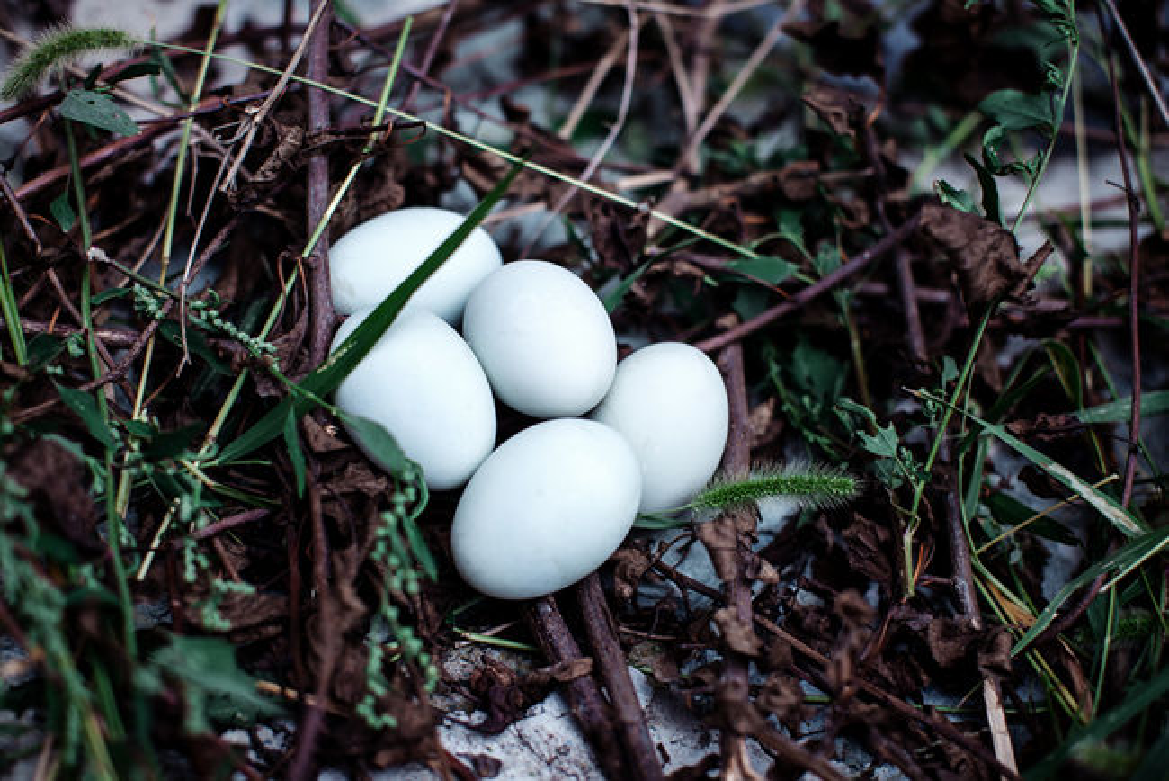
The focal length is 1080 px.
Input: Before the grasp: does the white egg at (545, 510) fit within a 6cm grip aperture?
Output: yep
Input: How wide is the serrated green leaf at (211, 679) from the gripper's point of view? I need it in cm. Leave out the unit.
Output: 2
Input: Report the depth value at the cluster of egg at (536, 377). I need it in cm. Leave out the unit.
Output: 30
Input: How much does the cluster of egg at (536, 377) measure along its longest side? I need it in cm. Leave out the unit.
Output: 12
